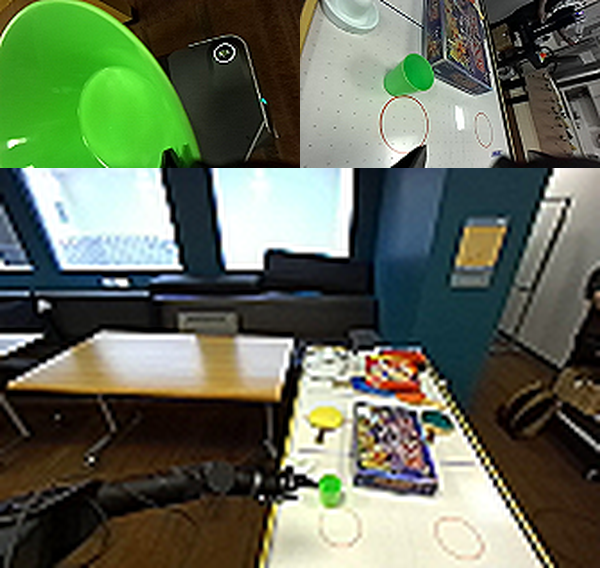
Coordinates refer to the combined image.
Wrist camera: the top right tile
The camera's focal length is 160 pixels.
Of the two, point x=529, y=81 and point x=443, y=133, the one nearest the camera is point x=443, y=133.
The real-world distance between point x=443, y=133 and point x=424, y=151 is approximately 13.1 inches.
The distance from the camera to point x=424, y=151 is 4.4 inches.
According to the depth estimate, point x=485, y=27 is 37.3 inches from the camera.
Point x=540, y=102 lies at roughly 78.3 inches from the camera.
